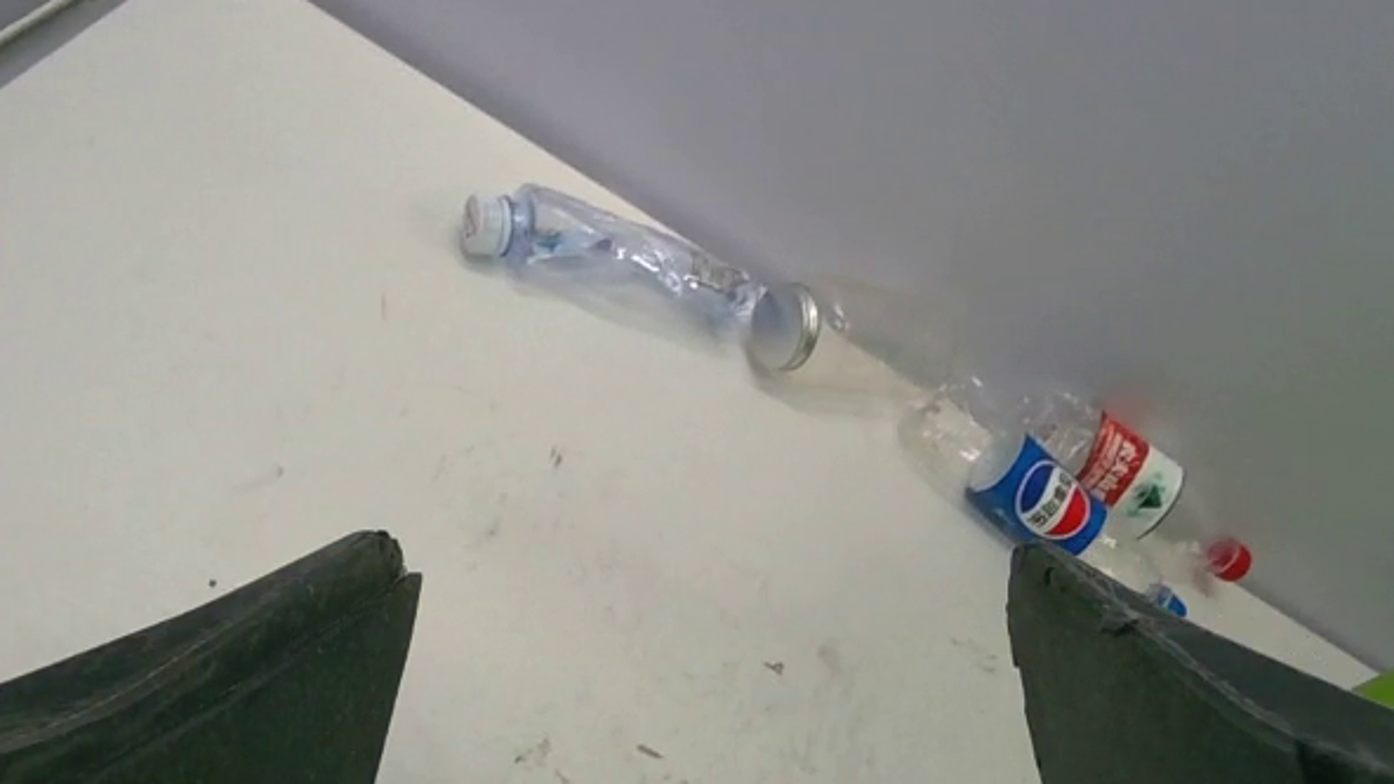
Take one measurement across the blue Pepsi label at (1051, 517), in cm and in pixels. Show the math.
Actual size ≈ 7.3 cm
Edge pixels: (1006, 473), (1083, 549)
Size in pixels = √((1083 − 1006)² + (549 − 473)²) = 108 px
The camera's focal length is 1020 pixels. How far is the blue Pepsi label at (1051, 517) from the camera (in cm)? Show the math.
Depth = focal length × actual size / size in pixels = 1020 × 7.3 / 108 = 68.9 cm
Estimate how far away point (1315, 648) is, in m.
0.851
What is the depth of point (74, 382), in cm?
40.7
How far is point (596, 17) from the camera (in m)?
0.601
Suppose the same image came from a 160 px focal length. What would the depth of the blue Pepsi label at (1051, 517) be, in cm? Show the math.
Depth = focal length × actual size / size in pixels = 160 × 7.3 / 108 = 10.8 cm
